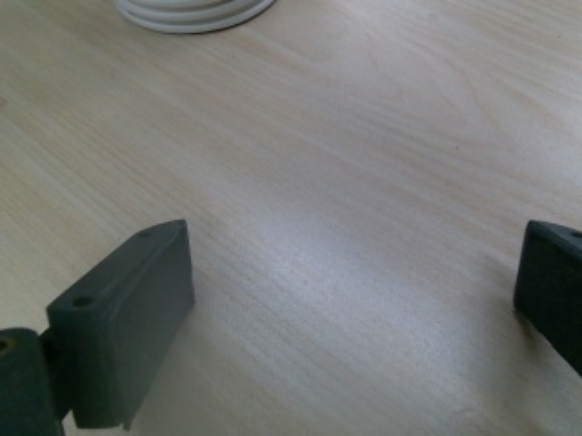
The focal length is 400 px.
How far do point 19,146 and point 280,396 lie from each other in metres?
0.11

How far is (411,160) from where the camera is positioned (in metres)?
0.12

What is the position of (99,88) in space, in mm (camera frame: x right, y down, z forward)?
(-66, -45, 142)

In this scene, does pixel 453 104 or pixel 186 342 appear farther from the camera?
pixel 453 104

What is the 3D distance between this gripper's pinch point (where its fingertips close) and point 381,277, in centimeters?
1.5

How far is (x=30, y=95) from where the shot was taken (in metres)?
0.14

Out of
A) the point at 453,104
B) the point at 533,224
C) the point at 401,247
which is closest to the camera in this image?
the point at 533,224

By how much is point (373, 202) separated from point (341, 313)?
3.4 centimetres

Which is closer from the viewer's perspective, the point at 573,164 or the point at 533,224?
the point at 533,224

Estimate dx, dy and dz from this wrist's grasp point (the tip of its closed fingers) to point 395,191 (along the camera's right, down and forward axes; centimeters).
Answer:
(1.4, -1.4, 0.2)

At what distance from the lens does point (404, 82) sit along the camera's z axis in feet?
0.44

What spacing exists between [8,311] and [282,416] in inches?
2.95

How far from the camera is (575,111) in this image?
0.12 m

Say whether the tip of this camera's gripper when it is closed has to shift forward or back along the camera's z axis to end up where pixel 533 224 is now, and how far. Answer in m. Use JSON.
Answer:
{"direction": "back", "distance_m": 0.031}

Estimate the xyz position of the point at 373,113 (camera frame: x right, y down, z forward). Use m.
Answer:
(0.027, -0.034, 0.129)

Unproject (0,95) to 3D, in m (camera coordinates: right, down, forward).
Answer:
(-0.100, -0.042, 0.143)

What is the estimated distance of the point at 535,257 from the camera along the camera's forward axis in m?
0.08

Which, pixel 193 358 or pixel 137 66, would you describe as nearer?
pixel 193 358

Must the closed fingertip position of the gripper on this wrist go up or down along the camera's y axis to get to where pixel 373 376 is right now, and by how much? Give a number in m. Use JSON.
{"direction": "down", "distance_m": 0.031}

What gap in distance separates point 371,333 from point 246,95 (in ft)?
0.29

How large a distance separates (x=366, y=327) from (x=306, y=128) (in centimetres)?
6.5

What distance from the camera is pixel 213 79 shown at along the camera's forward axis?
0.14 m

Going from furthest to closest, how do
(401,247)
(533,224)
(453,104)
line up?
1. (453,104)
2. (401,247)
3. (533,224)

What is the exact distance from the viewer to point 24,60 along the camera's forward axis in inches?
5.93

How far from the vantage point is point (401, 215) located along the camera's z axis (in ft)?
0.36

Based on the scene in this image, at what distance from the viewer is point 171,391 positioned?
9.3 cm

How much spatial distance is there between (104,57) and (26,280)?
0.09m
